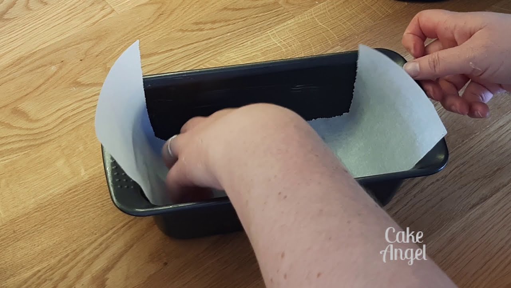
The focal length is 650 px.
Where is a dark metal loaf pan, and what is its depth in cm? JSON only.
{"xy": [240, 90], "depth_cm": 53.1}
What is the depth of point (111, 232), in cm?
51.0
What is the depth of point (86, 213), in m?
0.518
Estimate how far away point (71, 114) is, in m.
0.574
